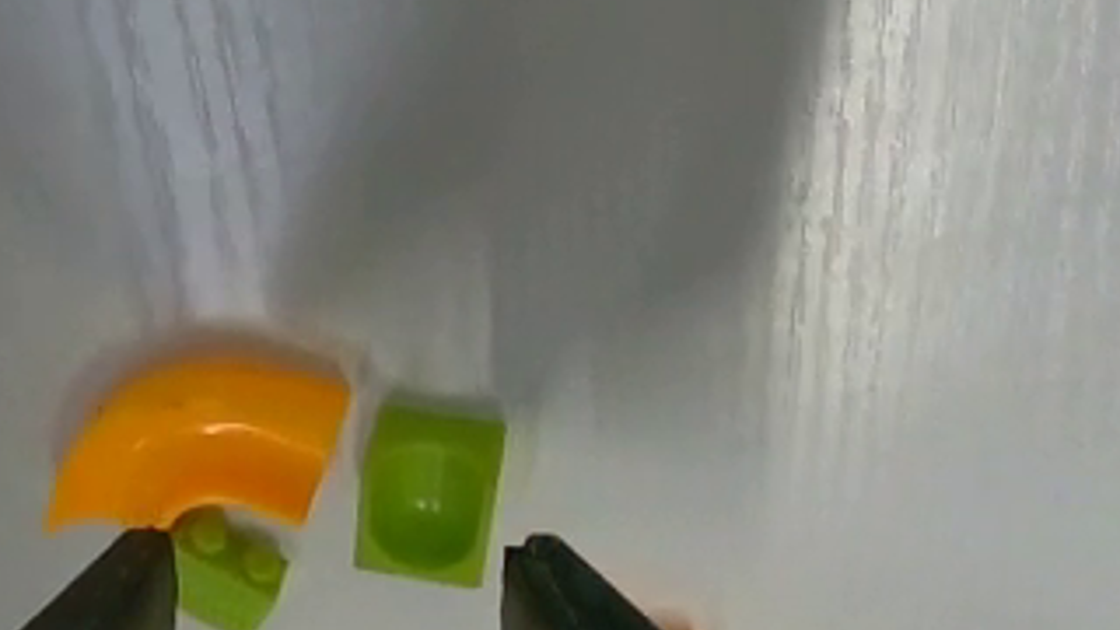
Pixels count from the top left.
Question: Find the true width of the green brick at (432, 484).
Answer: 0.017 m.

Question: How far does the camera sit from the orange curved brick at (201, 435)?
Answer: 0.168 m.

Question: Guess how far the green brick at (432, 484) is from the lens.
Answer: 0.164 m.

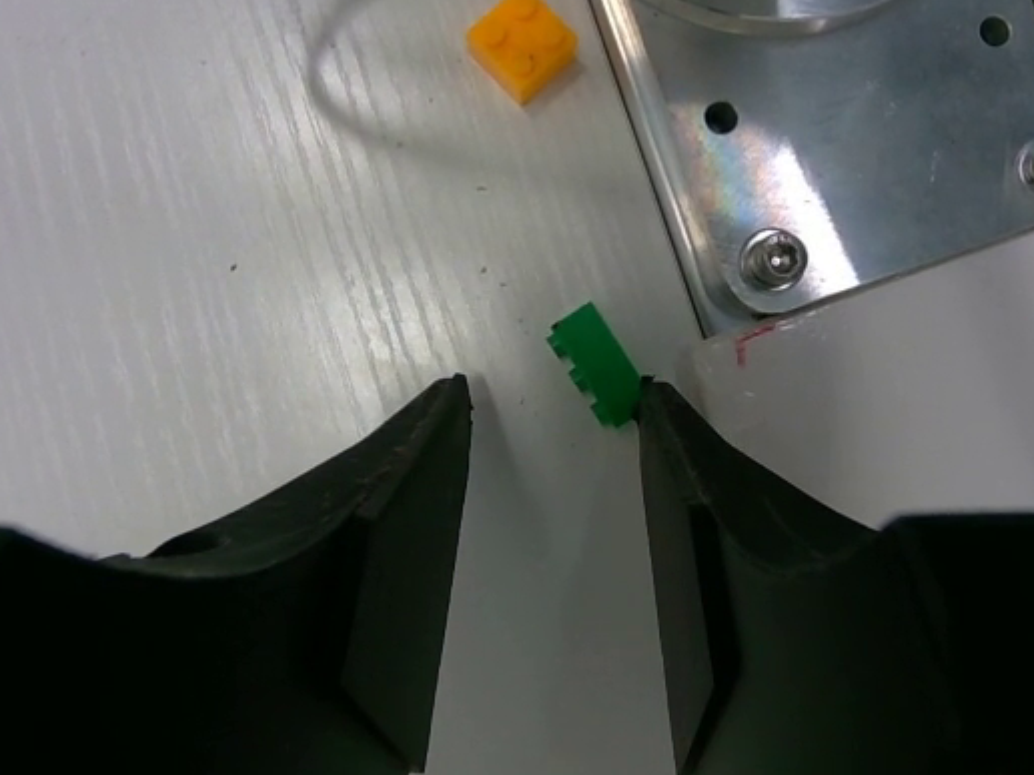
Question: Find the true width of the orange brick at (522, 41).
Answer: 0.018 m.

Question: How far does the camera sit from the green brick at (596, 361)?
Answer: 0.156 m.

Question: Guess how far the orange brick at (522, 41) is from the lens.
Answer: 0.155 m.

